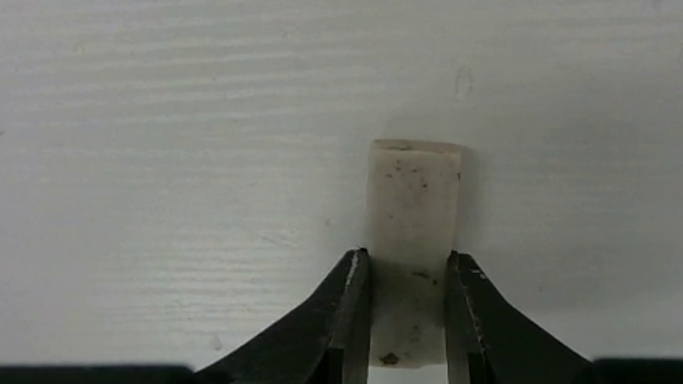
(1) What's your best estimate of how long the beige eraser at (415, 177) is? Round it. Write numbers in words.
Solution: two inches
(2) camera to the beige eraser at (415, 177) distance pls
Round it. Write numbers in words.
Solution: five inches
